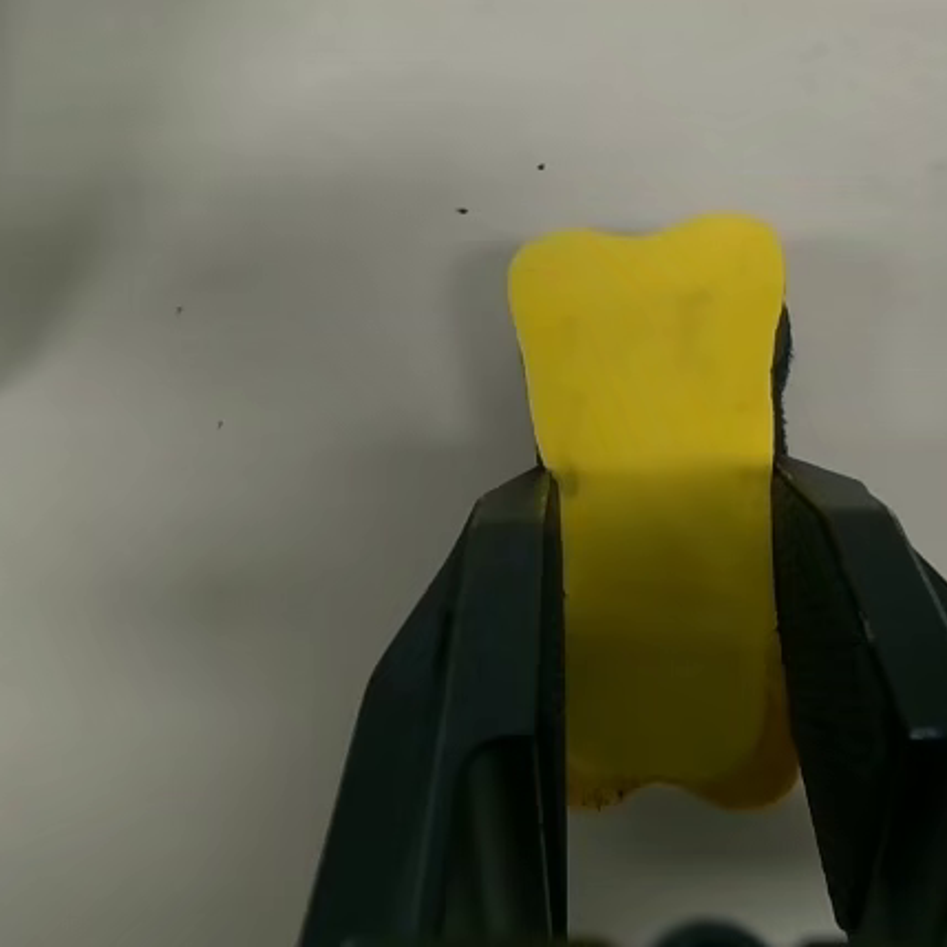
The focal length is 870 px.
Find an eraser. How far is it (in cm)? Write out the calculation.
Pixel: (658, 484)
Edge pixels: (644, 235), (665, 782)
Span in pixels = √((665 - 644)² + (782 - 235)²) = 547 px
Real span ≈ 6.0 cm
Distance from the camera = focal length × real span / span in pixels = 870 × 6.0 / 547 = 9.5 cm
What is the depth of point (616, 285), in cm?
9.9
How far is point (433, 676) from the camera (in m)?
0.07
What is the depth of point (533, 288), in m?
0.10
